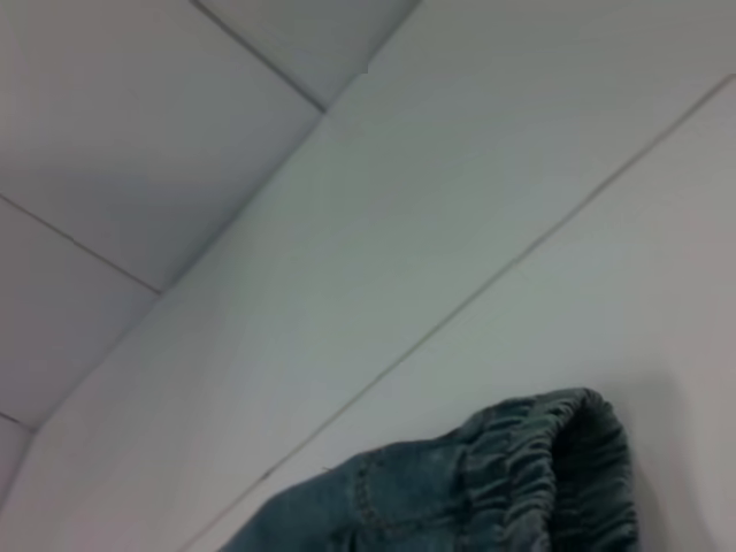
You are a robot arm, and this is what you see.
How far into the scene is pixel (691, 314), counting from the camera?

28.1 cm.

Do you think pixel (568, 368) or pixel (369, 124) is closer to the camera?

Pixel (568, 368).

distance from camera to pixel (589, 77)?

45.1 cm.

